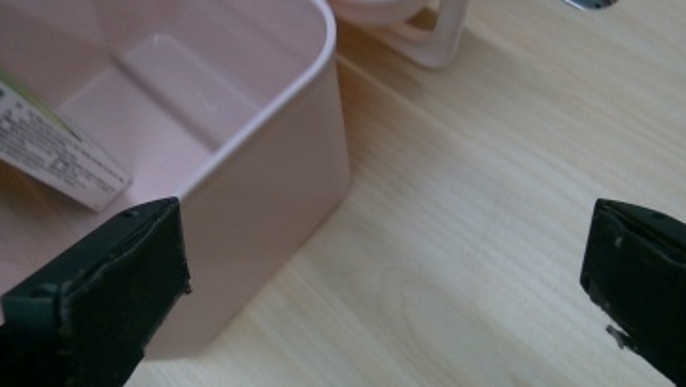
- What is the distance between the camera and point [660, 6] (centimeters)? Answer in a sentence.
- Point [660, 6] is at a depth of 28.2cm.
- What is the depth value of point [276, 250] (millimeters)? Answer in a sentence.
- The distance between the lens and point [276, 250] is 211mm.
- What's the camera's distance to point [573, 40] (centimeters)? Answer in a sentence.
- From where the picture was taken, point [573, 40] is about 27.8cm away.
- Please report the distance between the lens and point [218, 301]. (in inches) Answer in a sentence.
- From where the picture was taken, point [218, 301] is about 7.6in away.
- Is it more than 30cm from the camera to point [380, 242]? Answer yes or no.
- No
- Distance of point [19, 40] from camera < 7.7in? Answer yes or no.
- No
